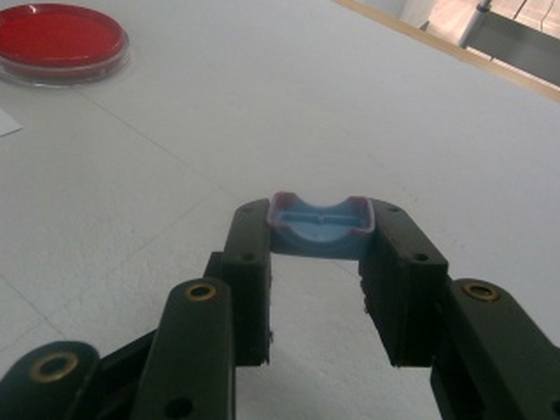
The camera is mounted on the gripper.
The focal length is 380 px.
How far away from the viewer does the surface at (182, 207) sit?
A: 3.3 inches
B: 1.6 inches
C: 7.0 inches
C: 7.0 inches

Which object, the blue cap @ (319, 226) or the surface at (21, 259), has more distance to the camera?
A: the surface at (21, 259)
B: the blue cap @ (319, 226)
A: the surface at (21, 259)

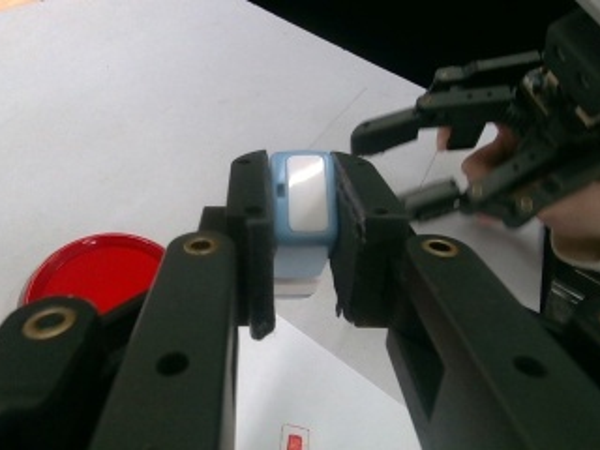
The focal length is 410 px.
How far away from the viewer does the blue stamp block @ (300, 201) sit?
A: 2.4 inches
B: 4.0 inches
B: 4.0 inches

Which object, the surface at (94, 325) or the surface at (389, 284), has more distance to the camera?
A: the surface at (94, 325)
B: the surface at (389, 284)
B: the surface at (389, 284)

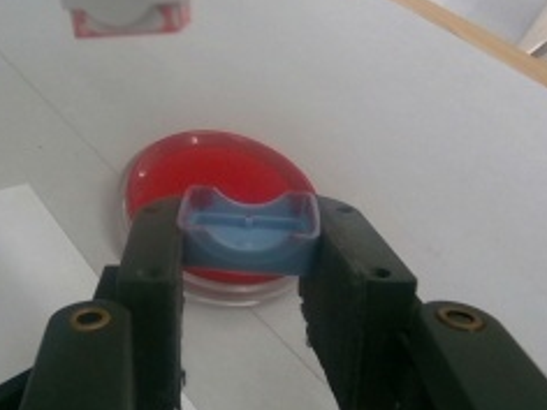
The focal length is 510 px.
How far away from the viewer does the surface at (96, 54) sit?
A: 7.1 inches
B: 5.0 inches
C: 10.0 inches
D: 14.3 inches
C: 10.0 inches

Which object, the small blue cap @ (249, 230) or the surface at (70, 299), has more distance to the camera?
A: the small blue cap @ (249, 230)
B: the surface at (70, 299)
B: the surface at (70, 299)

